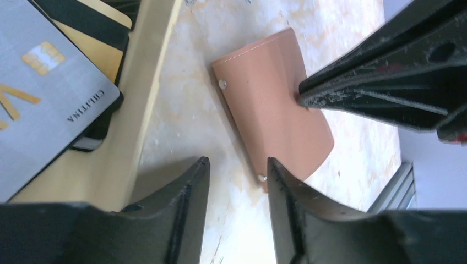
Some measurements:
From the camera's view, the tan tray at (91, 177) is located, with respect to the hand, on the left.
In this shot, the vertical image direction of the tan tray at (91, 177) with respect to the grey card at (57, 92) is down.
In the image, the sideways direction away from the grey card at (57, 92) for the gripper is right.
